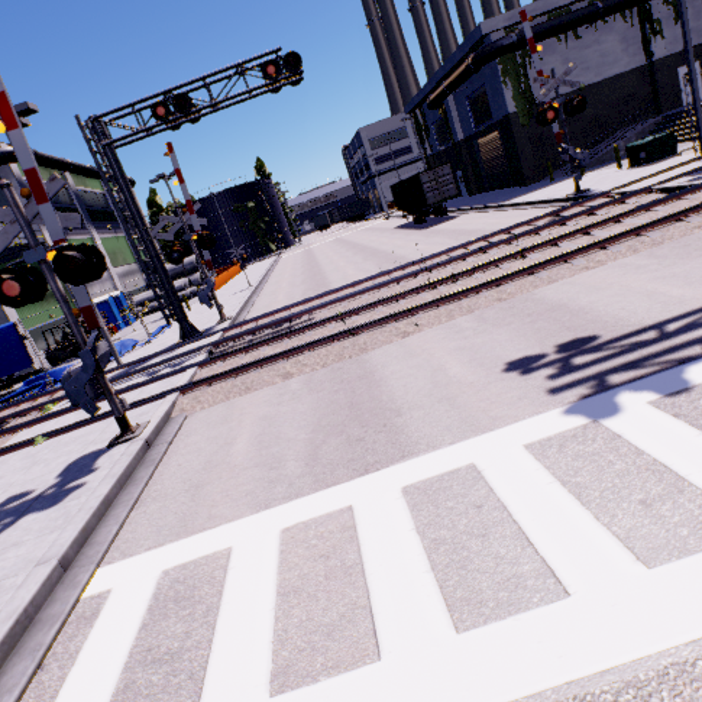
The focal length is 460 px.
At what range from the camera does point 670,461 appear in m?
4.30

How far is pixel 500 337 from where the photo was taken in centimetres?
834

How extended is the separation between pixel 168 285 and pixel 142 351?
151 inches

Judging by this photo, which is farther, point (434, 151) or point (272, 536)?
point (434, 151)

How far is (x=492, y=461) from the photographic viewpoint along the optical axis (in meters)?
5.11

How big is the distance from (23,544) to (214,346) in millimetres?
9553

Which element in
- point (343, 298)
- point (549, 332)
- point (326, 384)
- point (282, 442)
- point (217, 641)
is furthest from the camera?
point (343, 298)

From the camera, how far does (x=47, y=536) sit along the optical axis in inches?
245

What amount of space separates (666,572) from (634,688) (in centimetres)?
89

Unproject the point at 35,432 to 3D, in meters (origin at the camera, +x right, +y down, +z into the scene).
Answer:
(-8.57, 2.18, 12.20)

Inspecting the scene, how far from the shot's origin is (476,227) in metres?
22.8

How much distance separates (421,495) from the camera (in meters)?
4.94

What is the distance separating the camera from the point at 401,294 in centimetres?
1312

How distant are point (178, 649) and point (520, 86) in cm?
3531

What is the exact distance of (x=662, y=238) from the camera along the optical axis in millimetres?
10614

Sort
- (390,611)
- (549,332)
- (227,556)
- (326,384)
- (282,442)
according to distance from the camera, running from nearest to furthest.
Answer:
(390,611) → (227,556) → (282,442) → (549,332) → (326,384)

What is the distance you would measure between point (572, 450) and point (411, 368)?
375cm

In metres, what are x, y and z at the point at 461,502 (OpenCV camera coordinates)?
(1.06, 1.47, 4.65)

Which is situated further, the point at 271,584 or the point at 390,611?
the point at 271,584

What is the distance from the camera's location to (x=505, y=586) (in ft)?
11.9

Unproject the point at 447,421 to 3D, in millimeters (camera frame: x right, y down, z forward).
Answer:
(1251, 913, 6186)

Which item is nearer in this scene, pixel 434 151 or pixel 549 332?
pixel 549 332

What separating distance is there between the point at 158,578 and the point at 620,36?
40.0m
